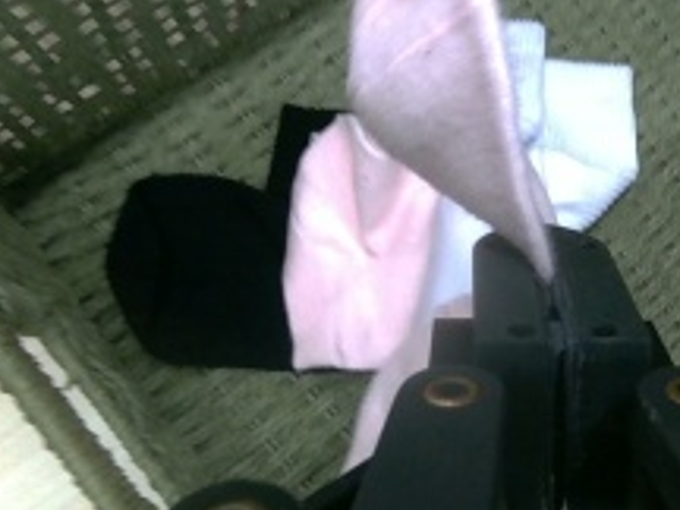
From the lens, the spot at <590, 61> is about 33.7 cm away.
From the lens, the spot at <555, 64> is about 32.3 cm away.
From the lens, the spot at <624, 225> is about 32.0 cm away.
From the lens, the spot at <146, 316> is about 29.5 cm away.
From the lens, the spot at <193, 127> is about 32.7 cm away.
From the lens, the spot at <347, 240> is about 26.4 cm away.
